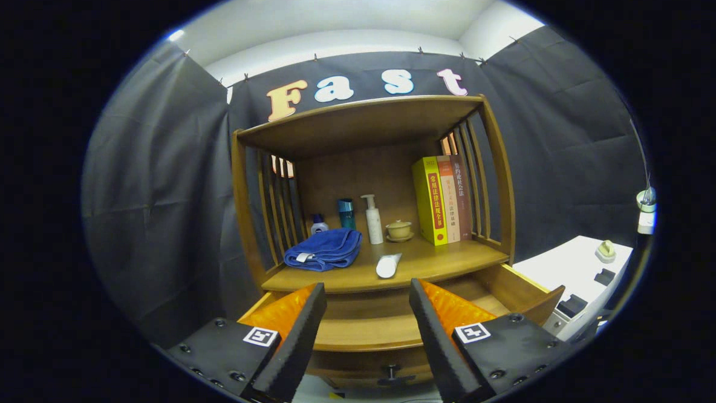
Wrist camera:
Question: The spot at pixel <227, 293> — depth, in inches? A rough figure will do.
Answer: I'd estimate 29 inches.

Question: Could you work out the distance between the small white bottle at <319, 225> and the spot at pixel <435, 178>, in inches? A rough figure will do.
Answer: 17 inches

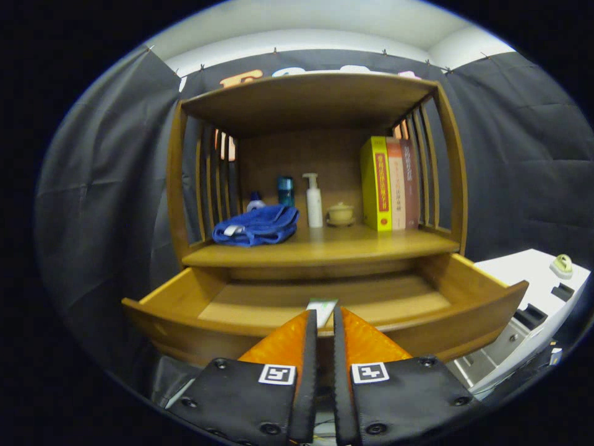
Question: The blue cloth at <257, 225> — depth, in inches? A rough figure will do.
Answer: I'd estimate 21 inches.

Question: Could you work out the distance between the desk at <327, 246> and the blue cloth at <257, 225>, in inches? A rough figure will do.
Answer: 8 inches

